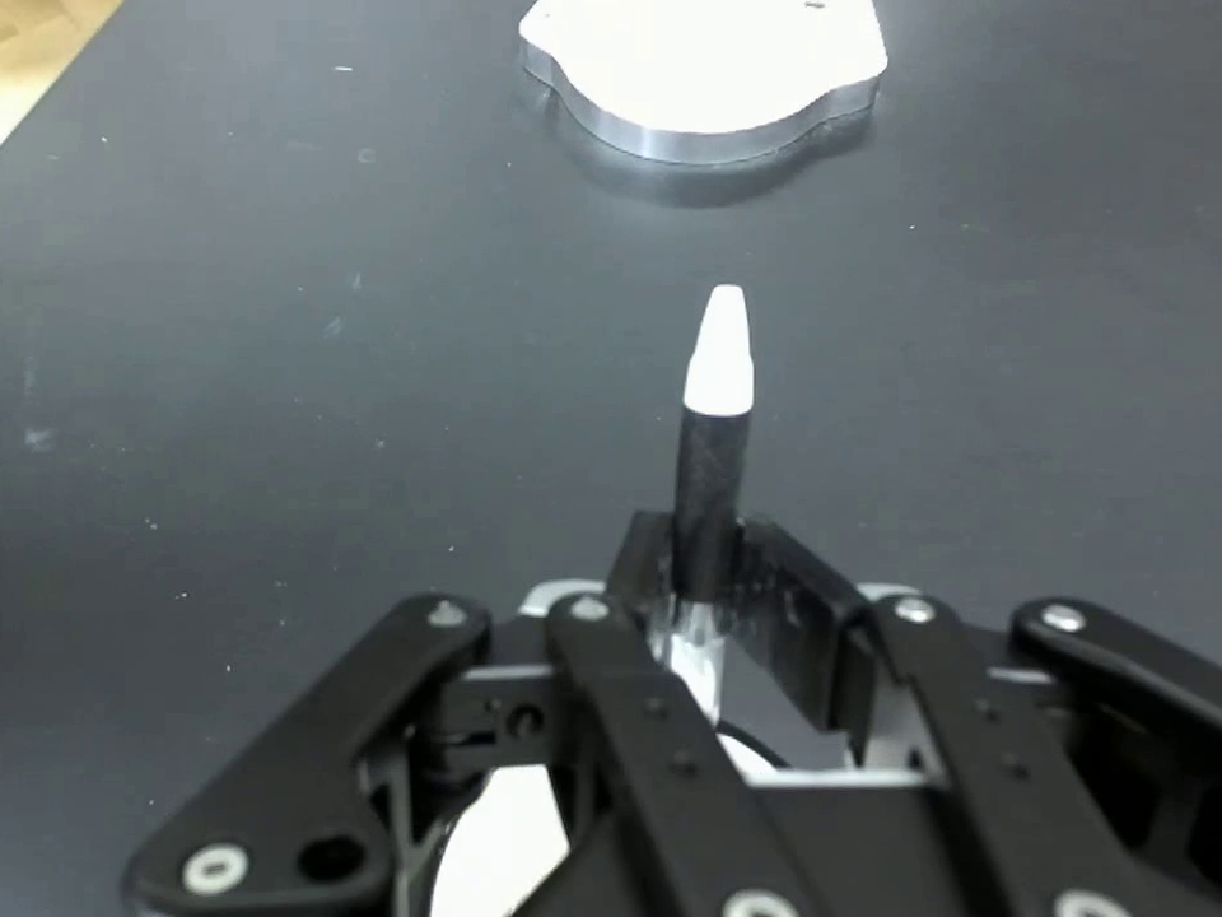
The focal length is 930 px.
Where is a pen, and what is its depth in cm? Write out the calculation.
Location: (710, 465)
Edges: (675, 497), (736, 504)
Size in pixels = sqrt((736 - 675)^2 + (504 - 497)^2) = 61 px
True size ≈ 1.0 cm
Depth = focal length * true size / size in pixels = 930 * 1.0 / 61 = 15.2 cm
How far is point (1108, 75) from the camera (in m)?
0.492
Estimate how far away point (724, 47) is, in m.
0.481
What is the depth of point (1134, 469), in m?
0.356
